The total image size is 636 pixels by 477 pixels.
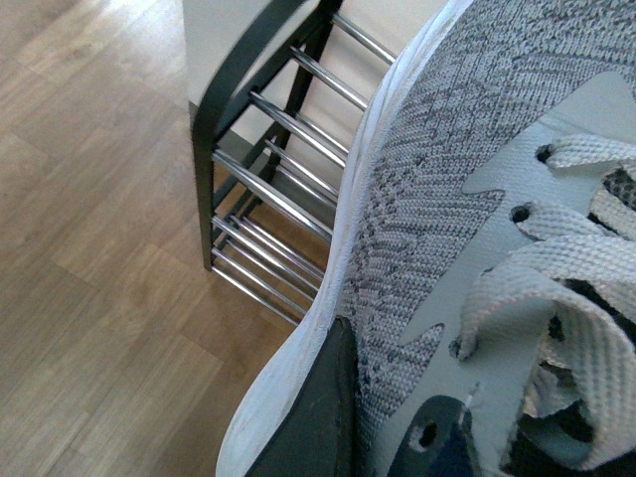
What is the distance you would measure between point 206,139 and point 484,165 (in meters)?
0.226

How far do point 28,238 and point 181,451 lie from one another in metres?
0.435

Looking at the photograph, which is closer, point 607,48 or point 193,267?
point 607,48

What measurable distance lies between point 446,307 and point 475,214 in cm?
1.9

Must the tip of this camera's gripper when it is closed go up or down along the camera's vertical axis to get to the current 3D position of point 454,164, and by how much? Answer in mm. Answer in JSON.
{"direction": "up", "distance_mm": 38}

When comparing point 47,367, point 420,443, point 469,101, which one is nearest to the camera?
point 420,443

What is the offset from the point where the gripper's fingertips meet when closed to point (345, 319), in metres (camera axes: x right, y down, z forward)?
(-0.002, -0.004, -0.009)

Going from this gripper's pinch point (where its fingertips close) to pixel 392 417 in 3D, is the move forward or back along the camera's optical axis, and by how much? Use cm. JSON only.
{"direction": "back", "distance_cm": 3.5}

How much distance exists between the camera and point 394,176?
9.6 centimetres

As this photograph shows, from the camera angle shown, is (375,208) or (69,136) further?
(69,136)

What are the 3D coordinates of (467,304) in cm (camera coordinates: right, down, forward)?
(2.5, 1.0, 6.5)

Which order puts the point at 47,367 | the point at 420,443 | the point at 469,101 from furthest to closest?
1. the point at 47,367
2. the point at 469,101
3. the point at 420,443

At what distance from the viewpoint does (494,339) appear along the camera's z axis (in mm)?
63

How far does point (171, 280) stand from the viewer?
70.4 cm

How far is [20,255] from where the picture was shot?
2.118 ft

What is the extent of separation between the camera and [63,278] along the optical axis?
653mm

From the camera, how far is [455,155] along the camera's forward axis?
0.084 metres

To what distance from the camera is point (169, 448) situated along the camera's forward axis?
0.631 m

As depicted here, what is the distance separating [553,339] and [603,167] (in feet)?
0.103

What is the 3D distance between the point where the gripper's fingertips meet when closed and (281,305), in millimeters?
640

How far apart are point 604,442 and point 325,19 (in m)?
0.352

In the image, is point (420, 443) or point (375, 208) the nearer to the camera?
point (420, 443)

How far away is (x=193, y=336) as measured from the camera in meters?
0.689

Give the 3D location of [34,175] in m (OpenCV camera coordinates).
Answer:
(-0.495, -0.120, 0.686)

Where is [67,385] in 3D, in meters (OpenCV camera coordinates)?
(-0.389, 0.219, 0.610)

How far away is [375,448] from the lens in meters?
0.068

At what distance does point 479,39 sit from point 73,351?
2.346 ft
